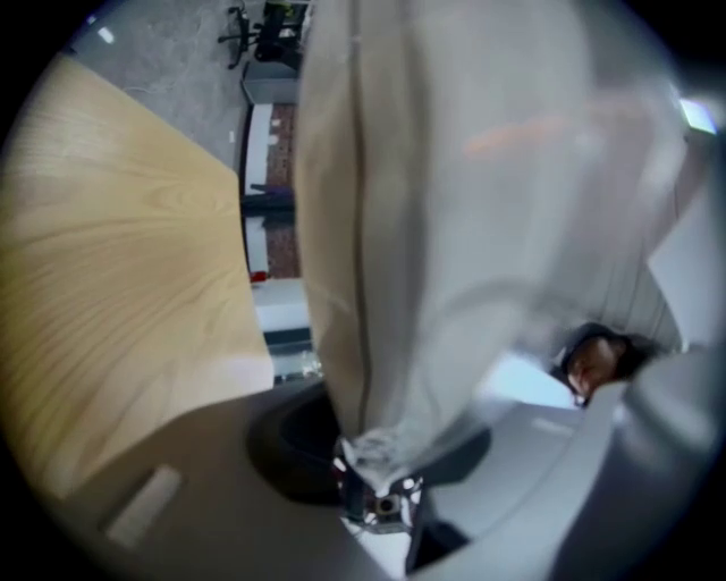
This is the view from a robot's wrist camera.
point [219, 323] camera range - 228 millimetres
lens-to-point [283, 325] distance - 1331 millimetres
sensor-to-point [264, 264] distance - 2039 millimetres
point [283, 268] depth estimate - 2139 millimetres
